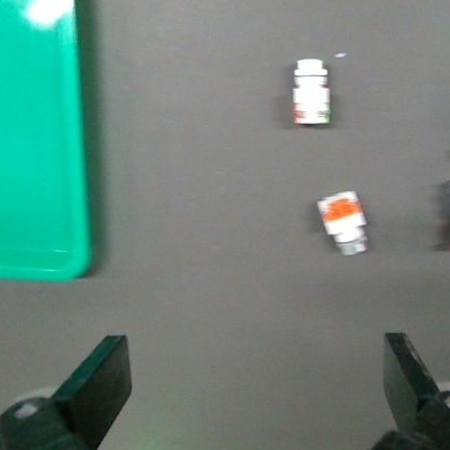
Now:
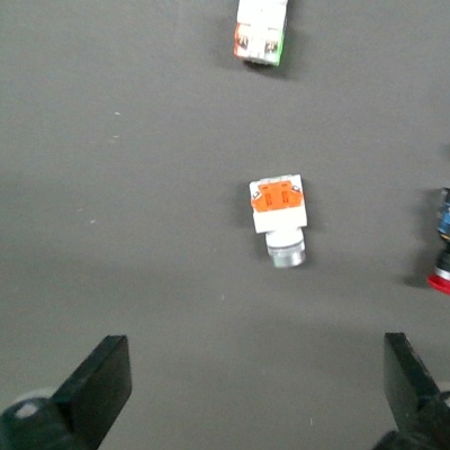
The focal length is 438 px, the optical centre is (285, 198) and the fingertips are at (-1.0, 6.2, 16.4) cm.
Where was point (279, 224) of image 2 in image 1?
[344, 227]
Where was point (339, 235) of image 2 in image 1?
[385, 226]
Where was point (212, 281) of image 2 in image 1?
[302, 273]
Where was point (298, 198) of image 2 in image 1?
[355, 207]
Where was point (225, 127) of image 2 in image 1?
[296, 168]
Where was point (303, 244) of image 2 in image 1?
[362, 237]
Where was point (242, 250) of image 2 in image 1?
[320, 248]
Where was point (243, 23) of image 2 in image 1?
[298, 102]
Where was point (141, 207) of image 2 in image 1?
[246, 231]
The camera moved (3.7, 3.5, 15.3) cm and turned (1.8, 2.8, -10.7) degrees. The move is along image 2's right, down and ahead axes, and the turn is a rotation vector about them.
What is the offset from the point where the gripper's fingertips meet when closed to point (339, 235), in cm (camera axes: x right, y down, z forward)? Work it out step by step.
In image 1: (385, 226)
Lens distortion: small
Without the rotation = (385, 226) rotated by (-1.8, -2.8, 10.7) degrees = (355, 255)
Disparity in y = 255 - 235 = 20 px
Pixels from centre = 255 - 198 = 57 px
Depth = (focal length × move down - pixels from centre × move ahead) / disparity = (438 × 3.5 - 57 × 15.3) / 20 = (1533 - 872.1) / 20 = 660.9 / 20 = 33.0 cm
Right of the camera = (x - centre x) × depth / focal length = (339 - 285) × 33.0 / 438 = 4.1 cm
Down from the camera = (y - centre y) × depth / focal length = (235 - 198) × 33.0 / 438 = 2.8 cm
From the fingertips = (right, down, depth) - fingertips = (4.1, 2.8, 33.0) - (-1.0, 6.2, 16.4) = (5.1, -3.4, 16.6) cm
Between the fingers? no
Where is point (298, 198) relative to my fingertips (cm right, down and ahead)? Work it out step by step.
In image 1: (355, 207)
Lens distortion: small
Without the rotation = (355, 207) rotated by (-1.8, -2.8, 10.7) degrees = (329, 231)
Disparity in y = 231 - 198 = 33 px
Pixels from centre = 231 - 198 = 33 px
Depth = (focal length × move down - pixels from centre × move ahead) / disparity = (438 × 3.5 - 33 × 15.3) / 33 = (1533 - 504.9) / 33 = 1028.1 / 33 = 31.2 cm
Right of the camera = (x - centre x) × depth / focal length = (298 - 285) × 31.2 / 438 = 0.9 cm
Down from the camera = (y - centre y) × depth / focal length = (198 - 198) × 31.2 / 438 = 0.0 cm
From the fingertips = (right, down, depth) - fingertips = (0.9, 0.0, 31.2) - (-1.0, 6.2, 16.4) = (1.9, -6.2, 14.8) cm
Between the fingers? no
